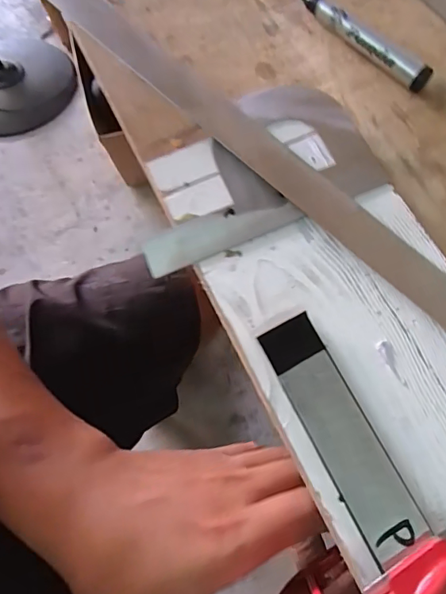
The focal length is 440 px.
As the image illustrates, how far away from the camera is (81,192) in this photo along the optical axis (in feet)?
3.861

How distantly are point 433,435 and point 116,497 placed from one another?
0.539 ft

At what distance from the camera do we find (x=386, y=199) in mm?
240

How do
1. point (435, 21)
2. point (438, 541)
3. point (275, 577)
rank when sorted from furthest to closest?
point (275, 577), point (435, 21), point (438, 541)

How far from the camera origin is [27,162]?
1151 millimetres

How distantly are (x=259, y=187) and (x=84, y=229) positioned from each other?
3.073 feet

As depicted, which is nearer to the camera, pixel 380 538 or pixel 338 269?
pixel 380 538

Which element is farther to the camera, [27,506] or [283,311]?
[27,506]

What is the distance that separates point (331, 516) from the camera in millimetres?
205

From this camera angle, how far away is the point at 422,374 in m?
0.216

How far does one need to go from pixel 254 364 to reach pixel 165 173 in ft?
0.394

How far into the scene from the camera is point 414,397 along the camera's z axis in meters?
0.213

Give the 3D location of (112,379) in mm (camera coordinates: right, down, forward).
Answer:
(-105, 77, 477)

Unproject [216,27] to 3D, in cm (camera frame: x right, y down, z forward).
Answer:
(-0.4, -20.0, 30.7)

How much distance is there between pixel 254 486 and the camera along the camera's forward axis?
0.261 m

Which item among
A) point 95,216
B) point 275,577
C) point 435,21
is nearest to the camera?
point 435,21

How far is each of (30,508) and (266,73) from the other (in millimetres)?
291

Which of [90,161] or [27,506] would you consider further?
[90,161]

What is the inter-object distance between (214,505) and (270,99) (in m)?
0.235

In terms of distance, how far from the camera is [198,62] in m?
0.302

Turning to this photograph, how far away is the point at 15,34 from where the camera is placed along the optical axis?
1.332 metres

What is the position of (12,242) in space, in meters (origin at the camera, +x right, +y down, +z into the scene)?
(-0.479, -0.141, 1.112)

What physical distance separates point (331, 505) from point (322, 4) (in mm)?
311
